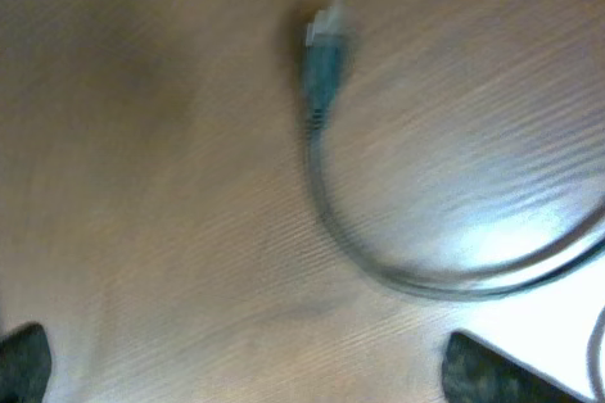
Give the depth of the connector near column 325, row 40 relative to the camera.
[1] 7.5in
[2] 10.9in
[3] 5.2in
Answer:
[1] 7.5in
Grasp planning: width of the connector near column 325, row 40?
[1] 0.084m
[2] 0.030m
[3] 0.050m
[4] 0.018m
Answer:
[4] 0.018m
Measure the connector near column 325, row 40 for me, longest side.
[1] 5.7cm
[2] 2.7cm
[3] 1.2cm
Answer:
[1] 5.7cm
